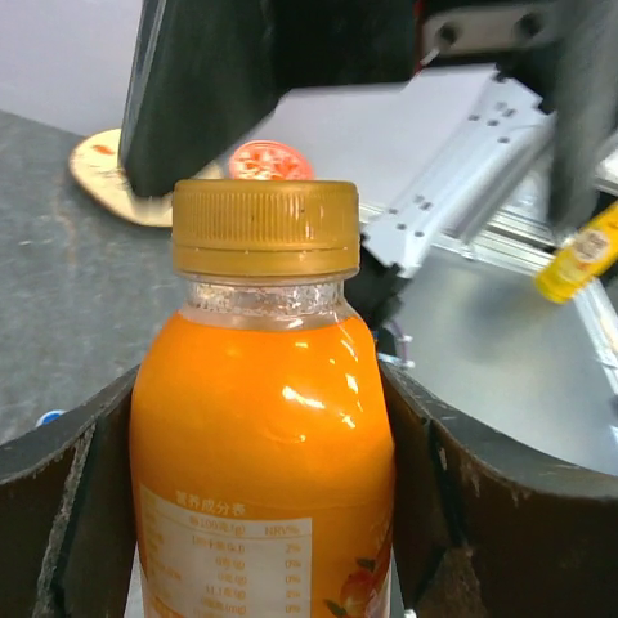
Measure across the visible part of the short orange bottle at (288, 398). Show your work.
Real size ≈ 5.2 cm
Opposite edges: (133, 398), (384, 398)
Apparent size = 384 - 133 = 251 px
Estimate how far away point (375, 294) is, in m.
0.50
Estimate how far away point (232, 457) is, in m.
0.09
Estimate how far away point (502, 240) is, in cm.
90.3
